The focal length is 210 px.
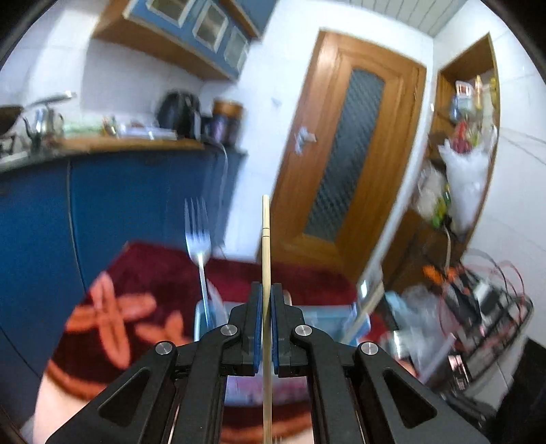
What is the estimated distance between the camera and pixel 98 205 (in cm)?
48.3

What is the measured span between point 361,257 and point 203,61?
5.596 ft

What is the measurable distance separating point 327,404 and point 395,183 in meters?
1.529

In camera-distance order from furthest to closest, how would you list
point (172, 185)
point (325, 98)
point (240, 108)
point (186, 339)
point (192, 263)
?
point (240, 108) → point (325, 98) → point (172, 185) → point (192, 263) → point (186, 339)

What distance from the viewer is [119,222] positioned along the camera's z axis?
1.969ft

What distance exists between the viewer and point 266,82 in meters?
1.245

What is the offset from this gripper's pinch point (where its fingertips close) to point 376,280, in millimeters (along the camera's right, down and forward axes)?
(129, 21, 94)

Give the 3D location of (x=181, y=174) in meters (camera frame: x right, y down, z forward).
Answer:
(-0.393, -0.266, 0.867)

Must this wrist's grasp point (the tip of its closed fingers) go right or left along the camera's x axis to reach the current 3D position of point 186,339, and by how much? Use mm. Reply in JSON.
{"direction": "left", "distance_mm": 115}

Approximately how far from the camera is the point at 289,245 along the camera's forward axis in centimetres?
151.8

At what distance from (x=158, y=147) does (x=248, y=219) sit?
105.4 centimetres

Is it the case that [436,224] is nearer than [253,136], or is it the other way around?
[436,224]

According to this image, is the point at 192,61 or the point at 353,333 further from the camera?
the point at 192,61

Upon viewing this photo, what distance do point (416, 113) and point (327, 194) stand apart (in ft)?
3.071

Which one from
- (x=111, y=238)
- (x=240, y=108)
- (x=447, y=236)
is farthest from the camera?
(x=240, y=108)

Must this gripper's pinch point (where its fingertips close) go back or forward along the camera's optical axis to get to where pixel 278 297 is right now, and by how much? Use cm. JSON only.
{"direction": "back", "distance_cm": 2.6}

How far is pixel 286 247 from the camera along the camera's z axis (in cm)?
152.4

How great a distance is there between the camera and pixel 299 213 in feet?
4.719

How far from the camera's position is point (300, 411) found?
0.191 meters

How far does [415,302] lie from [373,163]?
1.023 metres

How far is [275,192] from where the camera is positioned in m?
1.426

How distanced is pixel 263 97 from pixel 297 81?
0.896 feet

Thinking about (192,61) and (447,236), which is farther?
(192,61)

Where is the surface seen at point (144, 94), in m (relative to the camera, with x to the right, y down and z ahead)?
(-0.730, -0.820, 0.879)

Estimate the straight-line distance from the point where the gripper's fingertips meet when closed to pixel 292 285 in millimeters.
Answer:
334

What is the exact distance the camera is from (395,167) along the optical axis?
1206mm

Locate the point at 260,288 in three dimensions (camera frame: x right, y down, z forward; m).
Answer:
(-0.005, 0.030, 0.113)
